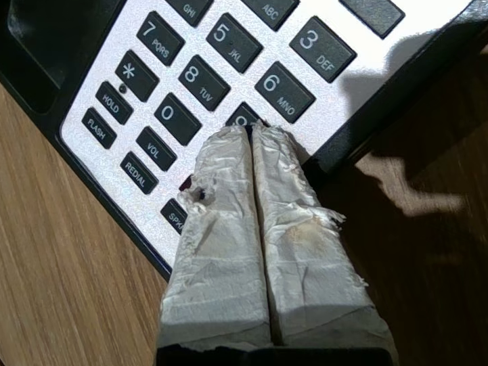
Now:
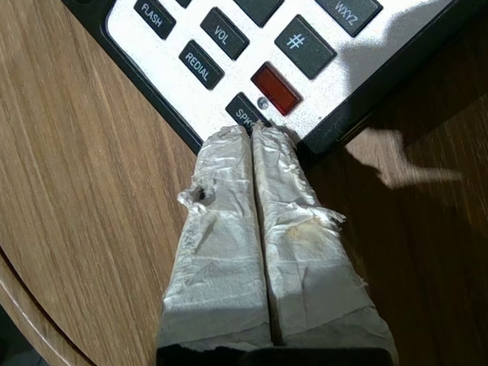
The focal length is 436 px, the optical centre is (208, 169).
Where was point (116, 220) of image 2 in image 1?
[80, 296]
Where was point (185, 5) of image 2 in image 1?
[122, 122]
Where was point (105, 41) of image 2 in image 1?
[60, 147]
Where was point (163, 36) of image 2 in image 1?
[106, 146]
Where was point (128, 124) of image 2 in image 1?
[88, 209]
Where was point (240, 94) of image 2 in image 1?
[172, 200]
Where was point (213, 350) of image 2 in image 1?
on the gripper
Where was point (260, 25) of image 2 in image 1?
[184, 144]
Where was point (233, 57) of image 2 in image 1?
[164, 169]
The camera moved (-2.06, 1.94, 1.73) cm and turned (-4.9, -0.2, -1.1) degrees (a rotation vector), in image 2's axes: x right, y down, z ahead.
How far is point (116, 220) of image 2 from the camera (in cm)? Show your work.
Match in image 1: (80, 296)
Lens distortion: small
Corrected for the turn = (80, 296) rotated by (4.9, 0.2, 1.1) degrees = (82, 254)
Shift in x = 82 − 116 = -34 px
Pixels from centre = 82 − 208 = -126 px
Depth = (focal length × move right − pixels from centre × move ahead) / shift = (436 × (-2.06) − (-126) × 1.73) / (-34) = (-898.16 − (-217.98)) / (-34) = -680.18 / (-34) = 20.0 cm
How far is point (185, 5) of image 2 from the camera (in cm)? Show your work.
Match in image 1: (122, 122)
Lens distortion: small
Corrected for the turn = (122, 122) rotated by (4.9, 0.2, 1.1) degrees = (124, 82)
Shift in y = 82 − 5 = 77 px
Pixels from centre = 82 − 169 = -87 px
Depth = (focal length × move down − pixels from centre × move ahead) / shift = (436 × 1.94 − (-87) × 1.73) / 77 = (845.84 − (-150.51)) / 77 = 996.35 / 77 = 12.9 cm
